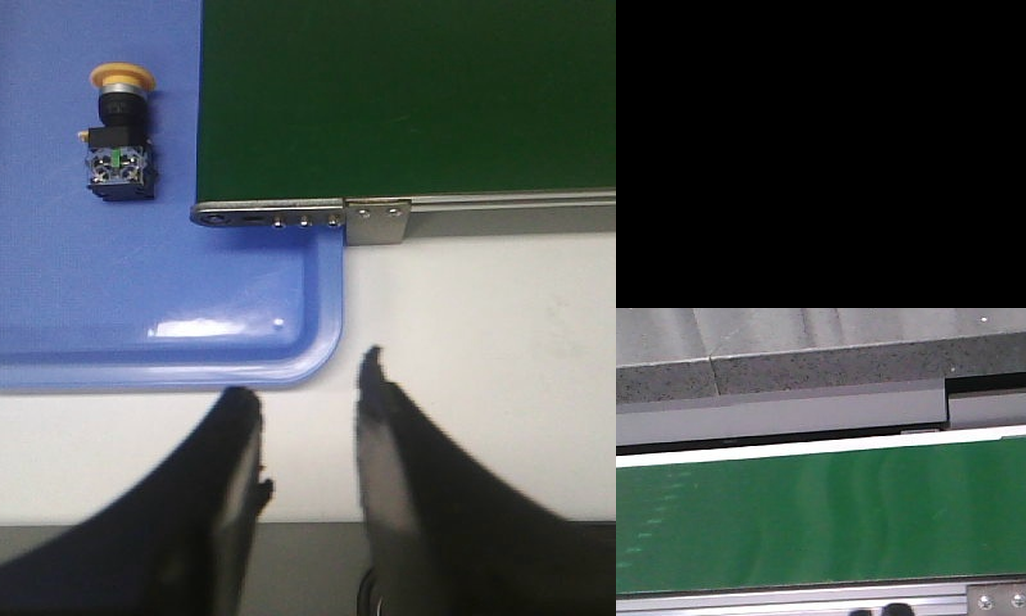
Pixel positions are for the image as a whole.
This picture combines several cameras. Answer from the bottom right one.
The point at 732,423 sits 63.6 centimeters from the camera.
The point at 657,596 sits 31.4 centimeters from the camera.
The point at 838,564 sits 31.1 centimeters from the camera.
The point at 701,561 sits 33.3 centimeters from the camera.
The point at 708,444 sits 65.7 centimeters from the camera.
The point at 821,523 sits 34.9 centimeters from the camera.
